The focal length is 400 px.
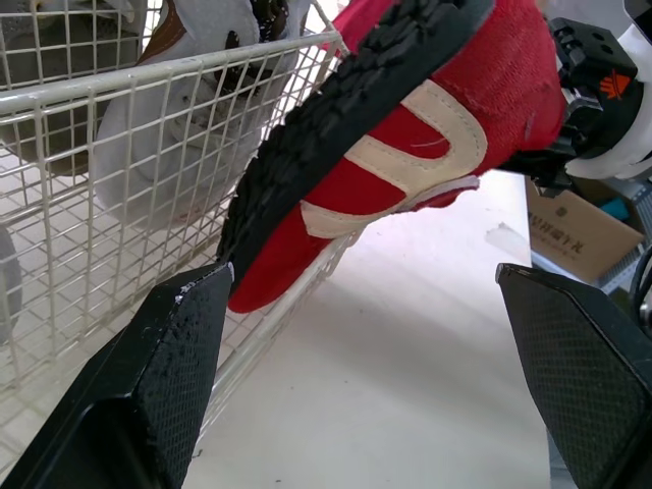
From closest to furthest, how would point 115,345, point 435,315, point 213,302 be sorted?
1. point 115,345
2. point 213,302
3. point 435,315

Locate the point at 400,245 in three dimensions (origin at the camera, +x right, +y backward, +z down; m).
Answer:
(0.060, -0.331, 0.001)

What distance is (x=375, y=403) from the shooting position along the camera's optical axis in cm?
21.3

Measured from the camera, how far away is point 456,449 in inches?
8.32

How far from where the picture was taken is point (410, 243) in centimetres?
33.8

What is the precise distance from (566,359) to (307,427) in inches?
5.68

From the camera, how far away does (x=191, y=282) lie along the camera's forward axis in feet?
0.254

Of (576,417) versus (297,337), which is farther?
(297,337)

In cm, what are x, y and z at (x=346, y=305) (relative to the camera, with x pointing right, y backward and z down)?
(1.2, -25.8, 3.9)

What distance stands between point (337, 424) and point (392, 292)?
11.1 centimetres

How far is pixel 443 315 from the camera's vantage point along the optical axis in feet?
0.947

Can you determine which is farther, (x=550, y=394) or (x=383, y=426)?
(x=383, y=426)

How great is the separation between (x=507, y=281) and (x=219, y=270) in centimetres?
6.9

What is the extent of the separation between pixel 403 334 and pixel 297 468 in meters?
0.112

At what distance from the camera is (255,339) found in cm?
14.2

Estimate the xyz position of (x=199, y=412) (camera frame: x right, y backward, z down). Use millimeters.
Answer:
(-25, -78, 33)

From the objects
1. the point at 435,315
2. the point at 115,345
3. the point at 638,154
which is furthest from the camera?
the point at 435,315

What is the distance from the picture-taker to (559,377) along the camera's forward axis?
0.075 metres

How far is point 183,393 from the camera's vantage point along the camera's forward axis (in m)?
0.069

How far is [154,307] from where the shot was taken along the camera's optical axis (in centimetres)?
7.0

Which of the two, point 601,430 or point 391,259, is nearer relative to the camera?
point 601,430

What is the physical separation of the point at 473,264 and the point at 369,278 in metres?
0.121
